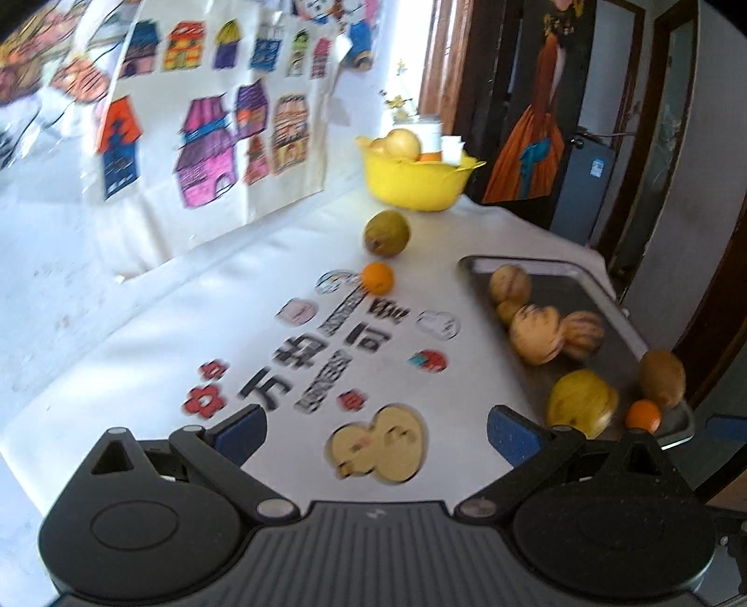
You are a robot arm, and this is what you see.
Question: If a cloth were dragged sideways across the view toward the right, which would be the final one it met, the small orange fruit at (377, 277) or the striped melon-like fruit at (582, 327)?
Answer: the striped melon-like fruit

Question: If a cursor that belongs on the small orange fruit at (377, 277) sat on the brown fruit at (662, 371) instead, which way would it be off, left or right?
Answer: right

